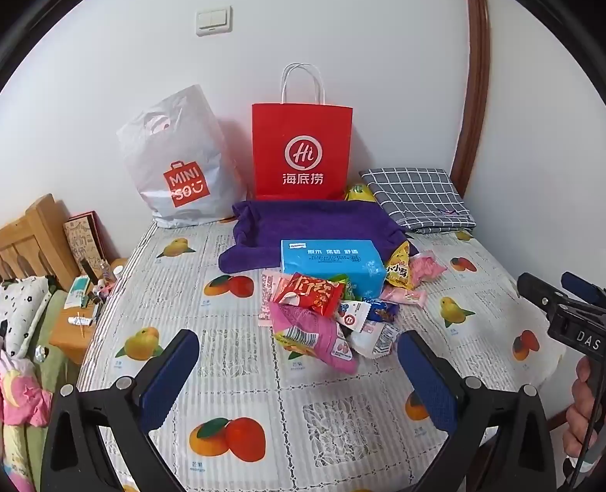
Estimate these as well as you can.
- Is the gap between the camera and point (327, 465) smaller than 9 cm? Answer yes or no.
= no
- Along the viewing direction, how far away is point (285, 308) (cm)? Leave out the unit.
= 27.1
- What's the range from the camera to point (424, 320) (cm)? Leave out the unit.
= 32.6
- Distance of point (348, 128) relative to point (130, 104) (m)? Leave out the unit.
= 0.571
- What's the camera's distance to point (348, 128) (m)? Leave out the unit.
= 0.493
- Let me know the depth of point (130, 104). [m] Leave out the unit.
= 0.426
